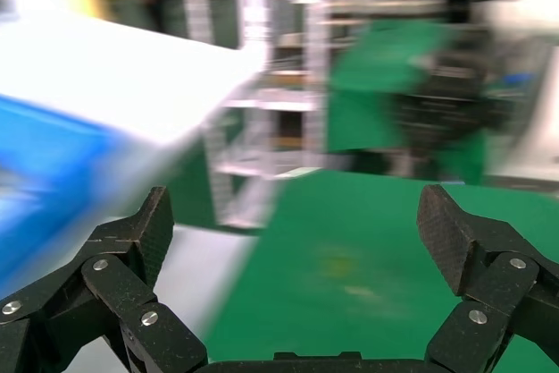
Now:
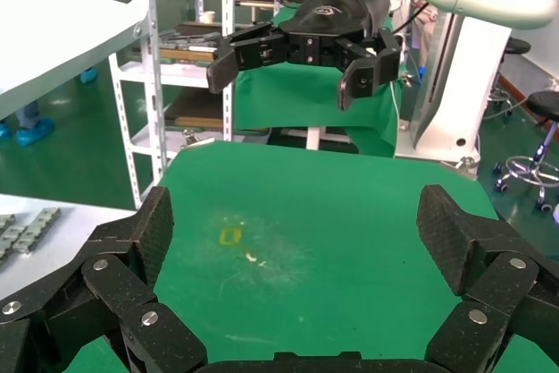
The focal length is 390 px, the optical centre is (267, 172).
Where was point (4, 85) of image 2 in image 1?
[150, 140]
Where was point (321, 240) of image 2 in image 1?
[425, 276]
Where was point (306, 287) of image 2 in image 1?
[414, 326]
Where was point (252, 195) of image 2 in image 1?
[352, 227]
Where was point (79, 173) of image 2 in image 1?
[172, 189]
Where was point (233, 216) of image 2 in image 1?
[335, 248]
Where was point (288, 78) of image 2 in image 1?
[376, 100]
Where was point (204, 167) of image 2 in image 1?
[304, 198]
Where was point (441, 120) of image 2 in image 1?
[544, 135]
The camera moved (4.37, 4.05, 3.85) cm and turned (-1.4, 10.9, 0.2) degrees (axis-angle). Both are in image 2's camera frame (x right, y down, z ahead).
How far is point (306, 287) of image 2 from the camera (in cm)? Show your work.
Match in image 1: (414, 326)
Lens distortion: small
With the camera's turn undone = (414, 326) rotated by (1.4, -10.9, -0.2) degrees = (334, 307)
Shift in x = 334 - 306 = 28 px
Pixels from centre = 334 - 267 = 67 px
Depth = (focal length * move right - pixels from centre * move ahead) / shift = (390 * 4.37 - 67 * 3.85) / 28 = (1704.3 - 257.95) / 28 = 1446.35 / 28 = 51.7 cm
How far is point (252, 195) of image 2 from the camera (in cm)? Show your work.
Match in image 1: (352, 227)
Lens distortion: small
With the camera's turn undone = (352, 227) rotated by (1.4, -10.9, -0.2) degrees = (277, 216)
Shift in x = 277 - 252 = 25 px
Pixels from centre = 277 - 267 = 10 px
Depth = (focal length * move right - pixels from centre * move ahead) / shift = (390 * 4.37 - 10 * 3.85) / 25 = (1704.3 - 38.5) / 25 = 1665.8 / 25 = 66.6 cm
